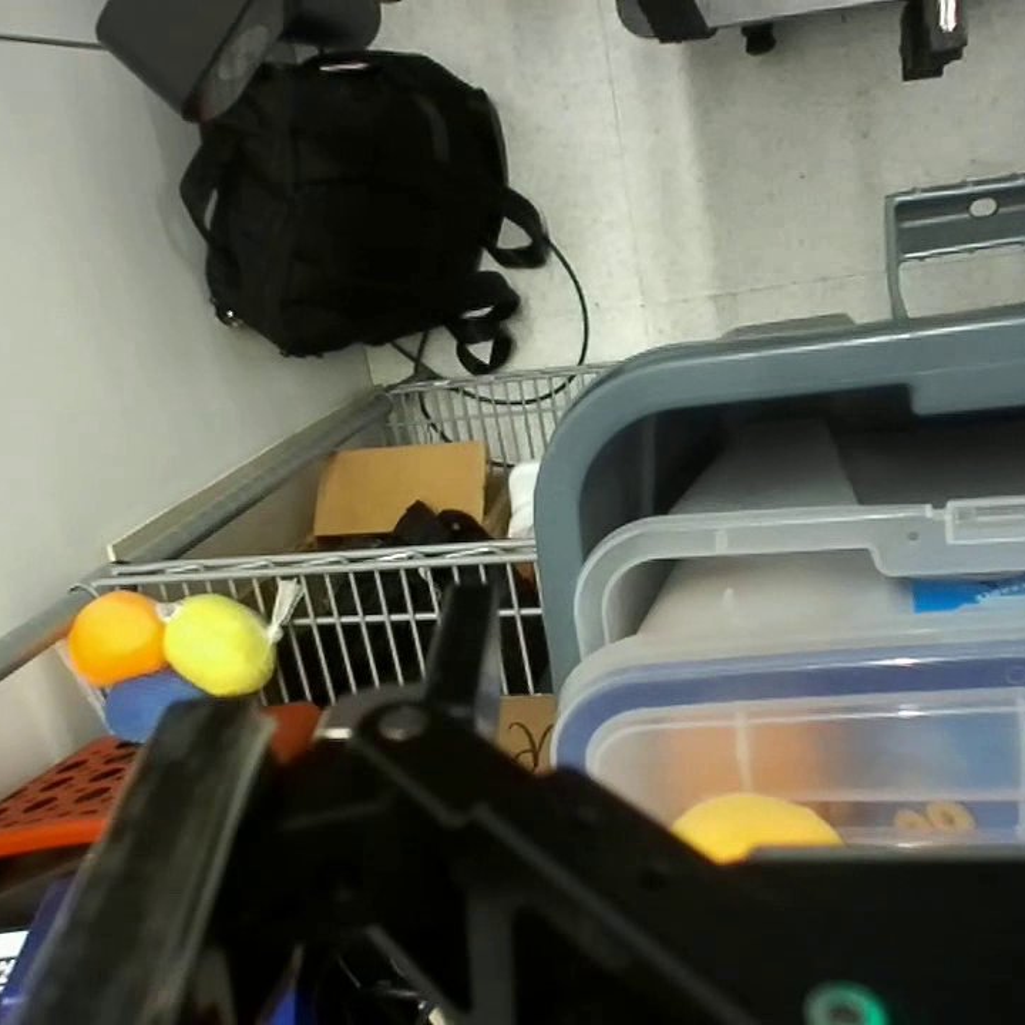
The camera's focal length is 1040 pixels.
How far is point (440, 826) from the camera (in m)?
0.097
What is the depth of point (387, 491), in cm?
122.4
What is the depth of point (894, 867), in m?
0.090
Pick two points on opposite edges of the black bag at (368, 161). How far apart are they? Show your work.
True size ≈ 34.7 cm
Opposite edges: (351, 345), (379, 53)
Apparent size = sqrt((379 - 351)^2 + (345 - 53)^2) = 293 px
